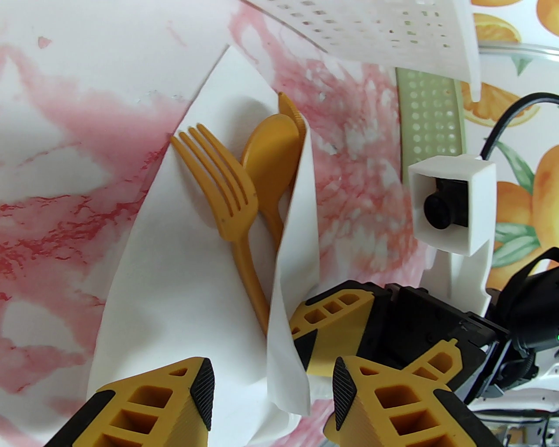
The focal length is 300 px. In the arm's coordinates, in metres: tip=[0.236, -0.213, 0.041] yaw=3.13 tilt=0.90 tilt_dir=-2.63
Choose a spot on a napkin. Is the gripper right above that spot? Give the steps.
Napkin: at (174, 305)
Where the gripper would land: (190, 329)
Gap right in the picture: about -0.007 m
Gap up in the picture: about 0.012 m
Picture right, in the arm's axes = (cos(yaw), sin(yaw)) = (cos(3.13), sin(3.13)) = (-1.000, 0.012)
Picture up, in the arm's axes = (-sin(yaw), cos(yaw)) = (-0.012, -1.000)
Move = gap right * picture right + gap up * picture up = -0.007 * (-1.000, 0.012) + 0.012 * (-0.012, -1.000) = (0.007, -0.012) m
Target = tip + move = (0.236, -0.213) + (0.007, -0.012) = (0.243, -0.225) m
Distance to move = sqrt(0.007^2 + (-0.012)^2) = 0.014 m
Lined up (within 0.02 m)? 0.014 < 0.02, so yes
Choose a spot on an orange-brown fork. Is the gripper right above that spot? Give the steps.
Orange-brown fork: at (231, 192)
Where the gripper would land: (190, 329)
Gap right in the picture: about 0.014 m
Gap up in the picture: about 0.056 m
Picture right, in the arm's axes = (cos(yaw), sin(yaw)) = (cos(3.13), sin(3.13)) = (-1.000, 0.012)
Picture up, in the arm's axes = (-sin(yaw), cos(yaw)) = (-0.012, -1.000)
Move = gap right * picture right + gap up * picture up = 0.014 * (-1.000, 0.012) + 0.056 * (-0.012, -1.000) = (-0.015, -0.056) m
Target = tip + move = (0.236, -0.213) + (-0.015, -0.056) = (0.221, -0.269) m
Distance to move = sqrt((-0.015)^2 + (-0.056)^2) = 0.058 m
Lined up (within 0.02 m)? 0.058 >= 0.02, so no
